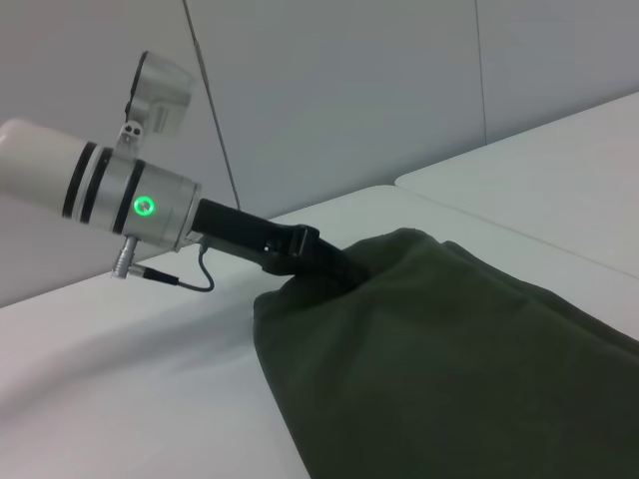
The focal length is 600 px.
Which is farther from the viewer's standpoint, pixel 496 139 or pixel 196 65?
pixel 496 139

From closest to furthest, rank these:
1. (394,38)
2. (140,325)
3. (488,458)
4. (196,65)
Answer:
(488,458) → (140,325) → (196,65) → (394,38)

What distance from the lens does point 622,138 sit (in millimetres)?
803

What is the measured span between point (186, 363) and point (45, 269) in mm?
282

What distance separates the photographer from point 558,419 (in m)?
0.356

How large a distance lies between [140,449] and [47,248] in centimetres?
35.3

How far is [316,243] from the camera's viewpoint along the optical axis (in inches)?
20.16

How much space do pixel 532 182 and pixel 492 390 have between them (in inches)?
15.65

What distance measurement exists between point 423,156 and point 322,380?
50.9 centimetres

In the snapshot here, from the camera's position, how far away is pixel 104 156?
1.434 ft

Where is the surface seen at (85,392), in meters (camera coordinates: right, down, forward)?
(-0.191, 0.120, 0.486)

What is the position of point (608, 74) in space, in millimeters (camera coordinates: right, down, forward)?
(445, -263, 959)

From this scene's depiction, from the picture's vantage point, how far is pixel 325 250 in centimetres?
52.2

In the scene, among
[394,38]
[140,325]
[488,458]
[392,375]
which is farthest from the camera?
[394,38]

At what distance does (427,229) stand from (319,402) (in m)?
0.297

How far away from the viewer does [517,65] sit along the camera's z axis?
0.886m

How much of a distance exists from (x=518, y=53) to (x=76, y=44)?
594 mm

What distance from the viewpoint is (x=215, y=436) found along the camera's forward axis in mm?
405

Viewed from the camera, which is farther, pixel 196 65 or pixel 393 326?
pixel 196 65

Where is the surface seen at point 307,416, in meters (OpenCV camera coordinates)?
(-0.012, 0.115, 0.397)

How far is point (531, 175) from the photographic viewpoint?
745mm

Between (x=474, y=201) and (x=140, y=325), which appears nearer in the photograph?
(x=140, y=325)

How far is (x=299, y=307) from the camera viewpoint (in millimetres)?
534
